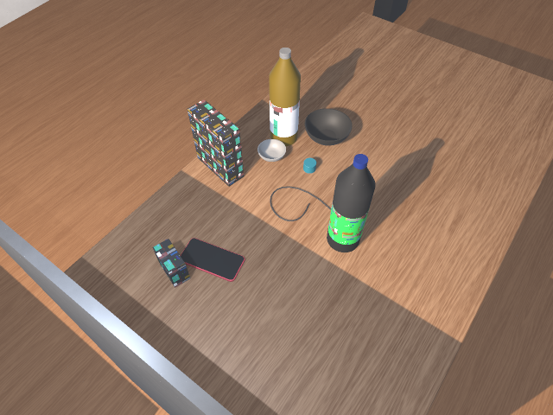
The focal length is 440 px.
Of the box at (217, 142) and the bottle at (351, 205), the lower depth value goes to the bottle.
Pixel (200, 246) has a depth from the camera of one hundred fifteen centimetres.
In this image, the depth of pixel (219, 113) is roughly one hundred seventeen centimetres.
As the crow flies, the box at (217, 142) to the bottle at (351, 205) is forty centimetres.
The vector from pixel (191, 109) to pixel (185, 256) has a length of forty centimetres.
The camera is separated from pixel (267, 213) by one hundred twenty-two centimetres.
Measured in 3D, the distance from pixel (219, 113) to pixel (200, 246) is thirty-six centimetres.
